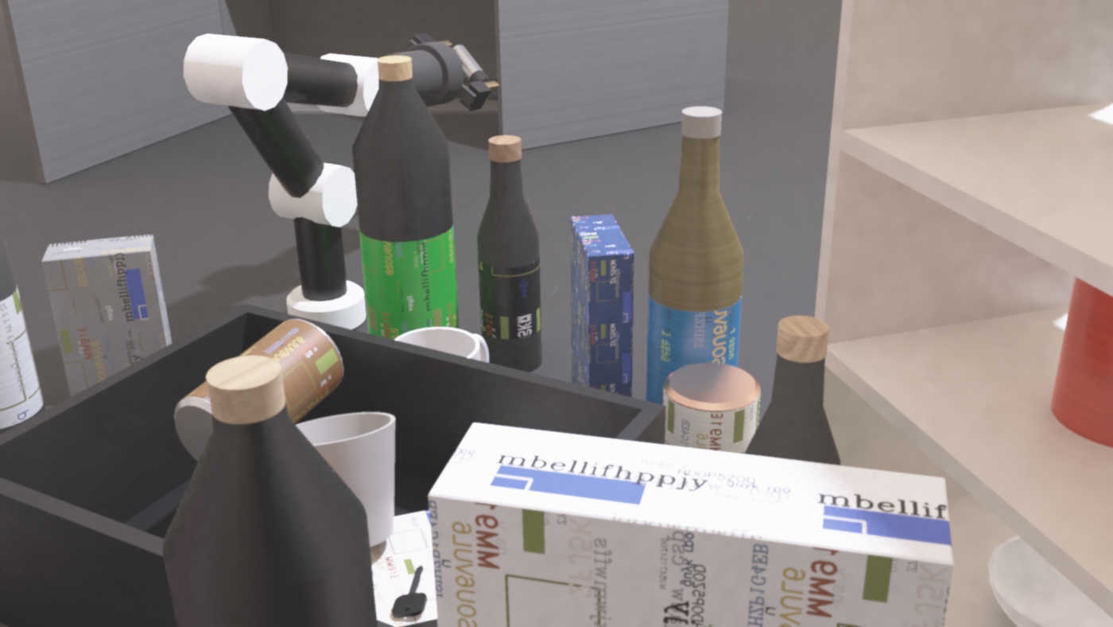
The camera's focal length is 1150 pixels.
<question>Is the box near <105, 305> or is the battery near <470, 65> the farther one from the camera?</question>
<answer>the battery</answer>
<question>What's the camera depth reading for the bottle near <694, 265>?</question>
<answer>about 35.0 inches</answer>
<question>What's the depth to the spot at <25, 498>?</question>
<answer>about 28.8 inches</answer>
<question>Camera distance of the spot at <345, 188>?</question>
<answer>about 46.5 inches</answer>
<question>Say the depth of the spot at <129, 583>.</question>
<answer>about 27.7 inches</answer>
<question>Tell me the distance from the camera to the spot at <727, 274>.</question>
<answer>about 35.4 inches</answer>
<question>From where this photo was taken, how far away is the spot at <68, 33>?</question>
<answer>about 66.8 inches</answer>
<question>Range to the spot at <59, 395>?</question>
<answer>about 43.6 inches</answer>
